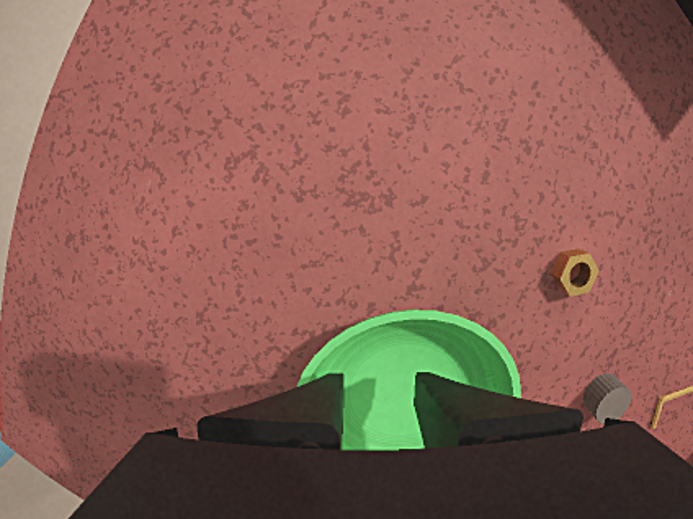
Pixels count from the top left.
Checking: how far is the cap located at column 607, row 397 from my camera right now in millimeters? A rough figure will do. -> 143
Checking: how far is the bowl located at column 394, row 364 from my camera right now in millimeters? A rough figure will do. -> 149
Checking: how far is point column 381, row 219 from my camera right now in millimeters? A rough figure will do. -> 140
Checking: how far is the hex key located at column 679, row 394 from my camera right now in millimeters? A rough figure will do. -> 156
Checking: how far is the nut located at column 582, row 276 from my camera right now in millimeters? A rough figure will do. -> 140
Checking: how far is point column 522, row 358 from my camera right now in millimeters? A rough figure will do. -> 153
Which one is more distant from the lens: point column 46, row 95 or point column 595, row 175? -> point column 46, row 95
what is distance between the hex key located at column 679, row 394 and the nut located at column 582, row 276
(Unit: millimeters) A rough figure will do. -> 111
